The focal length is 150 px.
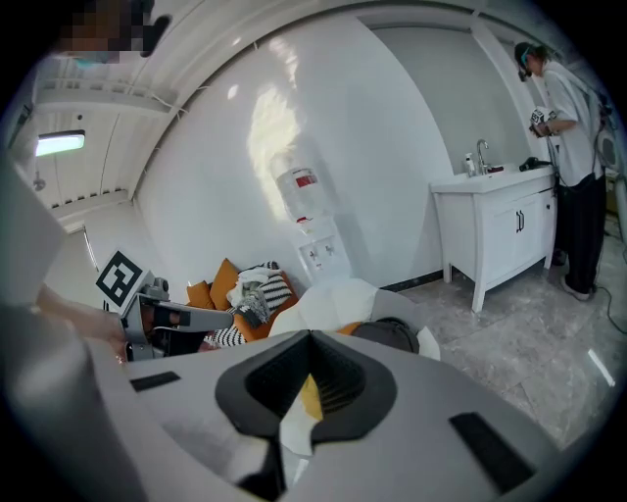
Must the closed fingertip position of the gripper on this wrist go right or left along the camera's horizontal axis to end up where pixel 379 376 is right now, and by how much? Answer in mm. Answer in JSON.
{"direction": "right", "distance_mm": 35}

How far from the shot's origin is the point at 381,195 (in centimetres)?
95.7

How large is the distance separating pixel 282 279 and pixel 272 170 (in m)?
0.84

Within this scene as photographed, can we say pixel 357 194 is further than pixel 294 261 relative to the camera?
No

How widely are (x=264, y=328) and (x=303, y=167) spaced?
3.407 ft

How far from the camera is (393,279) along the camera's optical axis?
1.17 metres

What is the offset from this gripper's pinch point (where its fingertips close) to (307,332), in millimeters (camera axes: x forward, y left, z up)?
(-8, -2, -2)

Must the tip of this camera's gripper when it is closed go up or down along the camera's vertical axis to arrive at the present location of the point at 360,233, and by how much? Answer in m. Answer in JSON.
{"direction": "up", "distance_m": 0.223}

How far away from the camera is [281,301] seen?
1090 millimetres

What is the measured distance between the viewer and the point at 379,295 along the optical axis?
65.8 centimetres

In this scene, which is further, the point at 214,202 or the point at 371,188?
the point at 214,202

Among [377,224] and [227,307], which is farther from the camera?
[227,307]

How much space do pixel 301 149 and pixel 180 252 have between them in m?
2.08

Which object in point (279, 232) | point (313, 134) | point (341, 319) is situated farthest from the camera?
point (279, 232)

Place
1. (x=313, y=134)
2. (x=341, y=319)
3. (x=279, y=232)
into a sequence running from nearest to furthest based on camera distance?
(x=341, y=319) → (x=313, y=134) → (x=279, y=232)

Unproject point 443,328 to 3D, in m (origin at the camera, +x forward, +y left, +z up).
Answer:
(0.680, -0.790, -0.447)

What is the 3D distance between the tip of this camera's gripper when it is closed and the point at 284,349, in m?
0.03

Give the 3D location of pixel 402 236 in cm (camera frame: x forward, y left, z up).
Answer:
(102.5, -66.8, 14.7)

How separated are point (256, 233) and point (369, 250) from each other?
3.258 feet

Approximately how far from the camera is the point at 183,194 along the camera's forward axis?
1.30 m

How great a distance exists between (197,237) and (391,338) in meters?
2.01

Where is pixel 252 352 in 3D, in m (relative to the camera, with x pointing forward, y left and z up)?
(0.070, 0.034, -0.053)

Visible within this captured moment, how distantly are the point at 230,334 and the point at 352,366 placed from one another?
46.18 inches

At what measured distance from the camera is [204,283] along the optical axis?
1525 millimetres

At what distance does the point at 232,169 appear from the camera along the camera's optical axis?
1104 mm

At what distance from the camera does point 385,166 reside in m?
0.87

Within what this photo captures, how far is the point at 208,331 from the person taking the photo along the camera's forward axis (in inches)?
6.26
